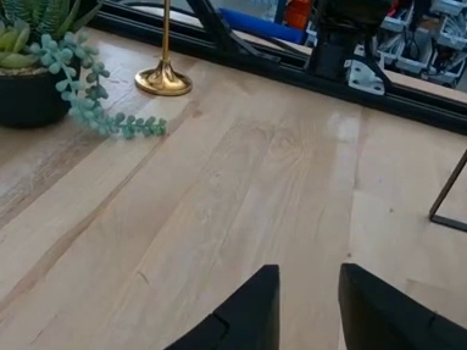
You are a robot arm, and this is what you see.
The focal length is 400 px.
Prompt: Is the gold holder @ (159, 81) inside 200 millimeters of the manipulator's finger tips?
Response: No.

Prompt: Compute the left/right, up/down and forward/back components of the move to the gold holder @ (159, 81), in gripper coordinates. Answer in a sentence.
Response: Using the gripper's own axes, the move from the fingertips to the gold holder @ (159, 81) is 14 centimeters to the left, 4 centimeters up and 39 centimeters forward.

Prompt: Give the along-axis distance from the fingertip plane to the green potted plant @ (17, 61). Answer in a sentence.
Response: Counting only the direction the gripper points, the green potted plant @ (17, 61) is ahead of the jaw tips by 24 centimeters.

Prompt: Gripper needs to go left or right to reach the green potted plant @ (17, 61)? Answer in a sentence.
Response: To grasp the green potted plant @ (17, 61), the jaws have to slide left.

